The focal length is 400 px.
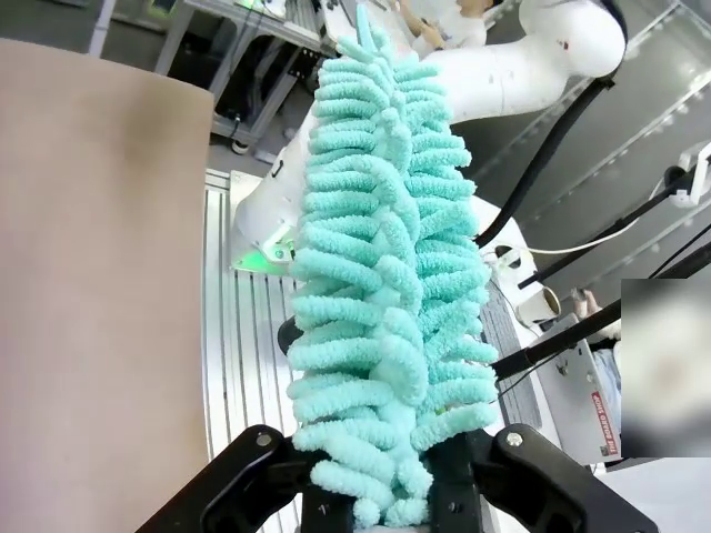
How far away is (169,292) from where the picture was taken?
1.566 ft

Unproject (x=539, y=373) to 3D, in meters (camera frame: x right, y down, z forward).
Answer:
(0.431, 0.211, 0.904)

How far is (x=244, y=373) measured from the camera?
1.918ft

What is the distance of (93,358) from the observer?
0.369 metres

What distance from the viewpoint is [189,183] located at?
597 millimetres

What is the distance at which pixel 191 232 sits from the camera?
1.803 ft

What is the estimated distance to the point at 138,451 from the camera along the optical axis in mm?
351

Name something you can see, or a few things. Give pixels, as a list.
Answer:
- teal tufts (383,289)

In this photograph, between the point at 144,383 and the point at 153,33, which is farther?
the point at 153,33

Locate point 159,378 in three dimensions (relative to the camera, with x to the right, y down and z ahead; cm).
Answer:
(-23.4, 10.4, 41.1)

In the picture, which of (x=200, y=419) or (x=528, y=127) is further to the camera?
(x=528, y=127)

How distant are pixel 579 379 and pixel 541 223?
1857 mm

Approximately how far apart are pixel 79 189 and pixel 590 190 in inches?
99.02

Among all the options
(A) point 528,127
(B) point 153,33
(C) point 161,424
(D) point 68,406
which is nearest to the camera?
(D) point 68,406

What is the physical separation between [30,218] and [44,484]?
1.065ft

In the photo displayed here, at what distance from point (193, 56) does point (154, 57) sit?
1.106 feet

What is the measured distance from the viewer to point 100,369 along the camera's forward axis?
0.369m

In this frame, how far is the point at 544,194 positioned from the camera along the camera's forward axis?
2.408 meters
